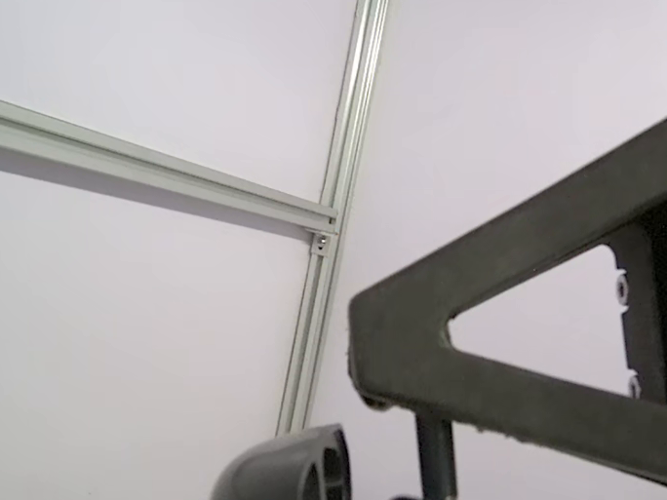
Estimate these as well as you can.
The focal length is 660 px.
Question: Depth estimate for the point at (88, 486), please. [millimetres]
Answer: About 650 mm.

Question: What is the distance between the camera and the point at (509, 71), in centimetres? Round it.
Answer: 80 cm.

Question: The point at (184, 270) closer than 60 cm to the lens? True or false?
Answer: False

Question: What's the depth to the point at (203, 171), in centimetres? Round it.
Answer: I'd estimate 68 cm.

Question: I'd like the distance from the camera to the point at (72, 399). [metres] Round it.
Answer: It's about 0.62 m away.

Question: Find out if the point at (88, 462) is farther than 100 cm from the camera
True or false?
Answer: False

